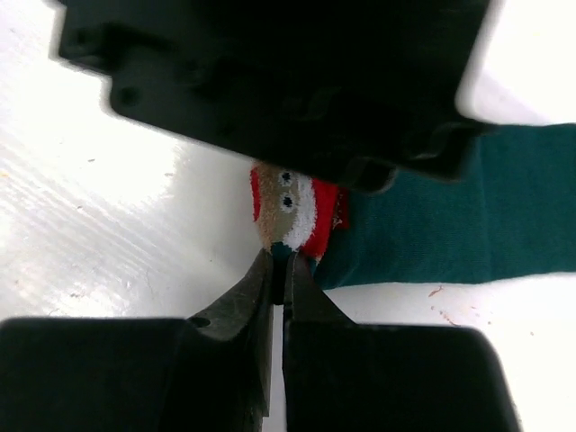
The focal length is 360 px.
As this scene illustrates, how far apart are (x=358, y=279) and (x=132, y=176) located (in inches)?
4.27

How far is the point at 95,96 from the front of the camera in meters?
0.150

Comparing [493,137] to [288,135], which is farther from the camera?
[493,137]

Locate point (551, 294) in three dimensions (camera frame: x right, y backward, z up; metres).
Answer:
(0.141, -0.192, -0.044)

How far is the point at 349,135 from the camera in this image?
2.54 inches

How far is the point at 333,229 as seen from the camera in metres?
0.154

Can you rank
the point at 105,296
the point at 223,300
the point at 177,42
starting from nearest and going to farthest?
the point at 177,42, the point at 223,300, the point at 105,296

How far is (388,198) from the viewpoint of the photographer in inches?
6.64

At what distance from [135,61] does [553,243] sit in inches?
8.54

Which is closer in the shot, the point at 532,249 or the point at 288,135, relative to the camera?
the point at 288,135

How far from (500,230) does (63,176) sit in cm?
20.9

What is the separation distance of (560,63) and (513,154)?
0.260ft

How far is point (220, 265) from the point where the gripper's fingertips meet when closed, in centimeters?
2.7

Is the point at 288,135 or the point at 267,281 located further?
the point at 267,281

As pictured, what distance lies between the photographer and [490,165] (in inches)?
7.49

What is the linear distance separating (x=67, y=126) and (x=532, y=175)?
0.233 meters

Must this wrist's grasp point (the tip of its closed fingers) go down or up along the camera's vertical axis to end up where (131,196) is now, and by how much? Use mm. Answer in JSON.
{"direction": "up", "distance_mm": 26}

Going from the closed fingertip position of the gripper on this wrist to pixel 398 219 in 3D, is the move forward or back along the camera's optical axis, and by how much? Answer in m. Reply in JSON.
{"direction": "forward", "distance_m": 0.019}

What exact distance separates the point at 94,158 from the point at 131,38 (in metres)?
0.100

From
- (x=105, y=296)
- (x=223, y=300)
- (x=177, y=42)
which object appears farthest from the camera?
(x=105, y=296)

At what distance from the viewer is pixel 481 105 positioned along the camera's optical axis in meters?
0.199

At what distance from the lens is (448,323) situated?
0.175m

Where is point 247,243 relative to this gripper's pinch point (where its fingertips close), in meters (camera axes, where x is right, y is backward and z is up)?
(-0.016, -0.008, 0.006)

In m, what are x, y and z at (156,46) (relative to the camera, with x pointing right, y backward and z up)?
(-0.025, -0.063, 0.030)

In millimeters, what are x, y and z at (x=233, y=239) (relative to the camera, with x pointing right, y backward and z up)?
(-27, -156, -11)

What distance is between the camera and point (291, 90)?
0.061 metres

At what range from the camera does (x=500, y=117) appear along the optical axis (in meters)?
0.201
